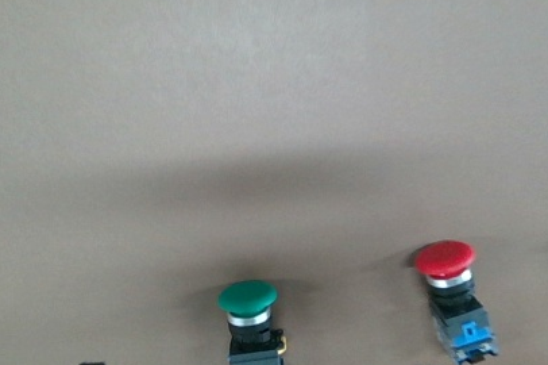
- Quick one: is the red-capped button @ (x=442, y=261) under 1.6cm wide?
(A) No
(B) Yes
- A
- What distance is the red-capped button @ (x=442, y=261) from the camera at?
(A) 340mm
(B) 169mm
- A
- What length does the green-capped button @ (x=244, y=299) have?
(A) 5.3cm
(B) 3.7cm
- B
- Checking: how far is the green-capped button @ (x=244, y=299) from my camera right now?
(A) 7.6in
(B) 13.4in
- B
